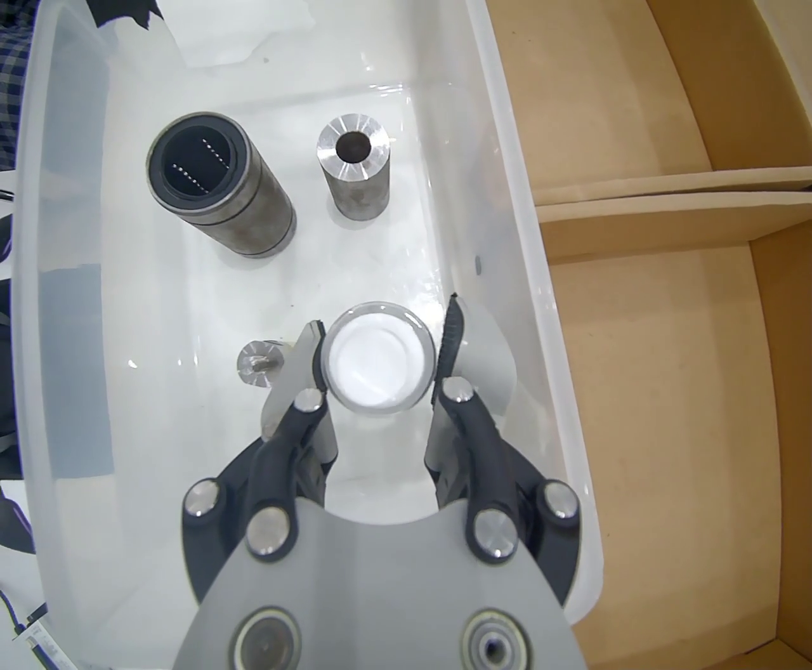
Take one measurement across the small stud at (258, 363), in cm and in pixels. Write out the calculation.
Physical size ≈ 2.4 cm
Opposite edges: (248, 384), (271, 340)
Size in pixels = √((271 − 248)² + (384 − 340)²) = 50 px
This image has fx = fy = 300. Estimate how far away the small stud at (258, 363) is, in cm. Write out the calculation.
Depth = focal length × physical size ÷ size in pixels = 300 × 2.4 ÷ 50 = 14.4 cm
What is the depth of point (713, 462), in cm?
19.0
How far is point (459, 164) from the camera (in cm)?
15.9
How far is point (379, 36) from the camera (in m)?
0.175
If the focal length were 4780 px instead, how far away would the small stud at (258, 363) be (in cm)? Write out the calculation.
Depth = focal length × physical size ÷ size in pixels = 4780 × 2.4 ÷ 50 = 229.4 cm
